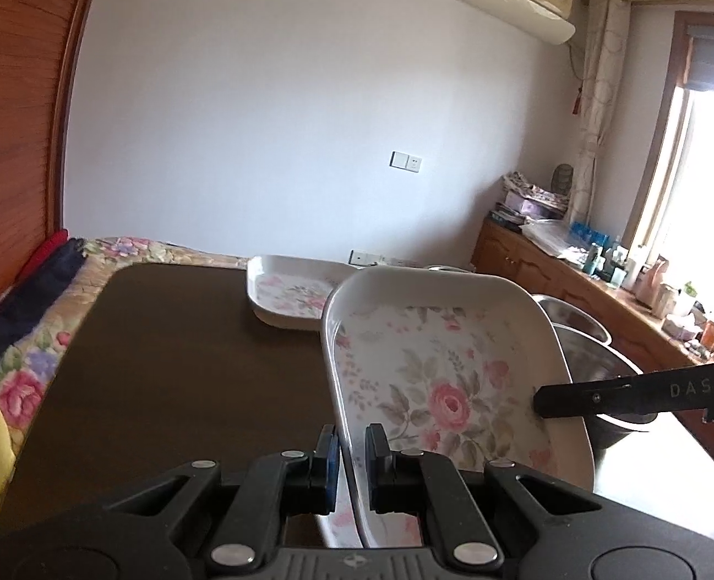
Question: Range to the point at x=92, y=404 (meters)? Just the number.
Answer: 0.24

Question: Range to the point at x=350, y=262 (meters)? Just the number.
Answer: 2.35

Question: Range to the point at x=437, y=120 (meters)? Just the number.
Answer: 2.10

Question: Range to the point at x=567, y=77 (meters)? Just the number.
Answer: 2.08

Question: Range to the point at x=532, y=119 (meters)? Just the number.
Answer: 2.17

Question: Range to the point at x=669, y=106 (meters)? Just the number.
Answer: 1.46

Question: depth of the point at x=625, y=383
I need it in meters. Just the number.
Answer: 0.16

